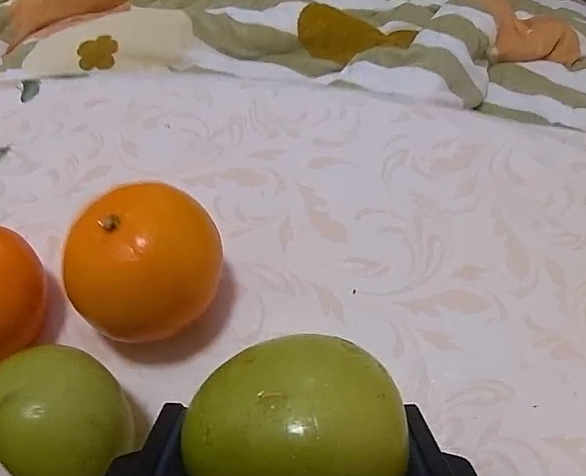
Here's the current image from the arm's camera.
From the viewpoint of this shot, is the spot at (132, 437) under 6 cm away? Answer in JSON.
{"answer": false}
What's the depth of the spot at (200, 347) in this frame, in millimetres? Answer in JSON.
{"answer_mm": 163}
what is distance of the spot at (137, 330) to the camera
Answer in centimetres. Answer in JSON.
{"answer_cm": 14}
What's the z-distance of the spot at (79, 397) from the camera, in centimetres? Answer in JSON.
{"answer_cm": 11}
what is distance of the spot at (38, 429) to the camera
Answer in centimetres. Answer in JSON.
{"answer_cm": 10}
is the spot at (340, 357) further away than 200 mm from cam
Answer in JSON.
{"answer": false}
